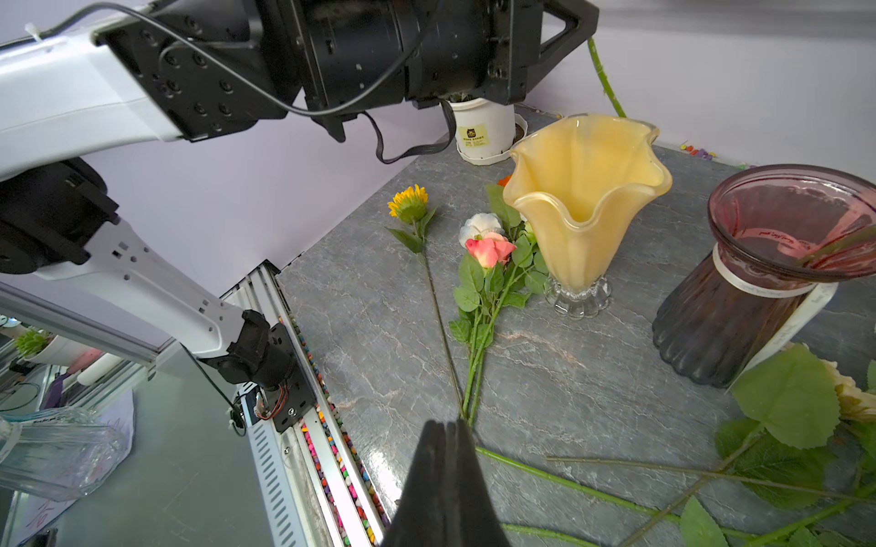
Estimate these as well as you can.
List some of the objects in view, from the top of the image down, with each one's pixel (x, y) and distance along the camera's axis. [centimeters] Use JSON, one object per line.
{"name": "yellow glass vase", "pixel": [580, 182], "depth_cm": 32.6}
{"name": "yellow sunflower", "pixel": [408, 205], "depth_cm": 61.4}
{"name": "white rose", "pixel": [481, 224], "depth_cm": 52.1}
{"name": "pink rose", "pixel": [494, 248], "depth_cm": 47.4}

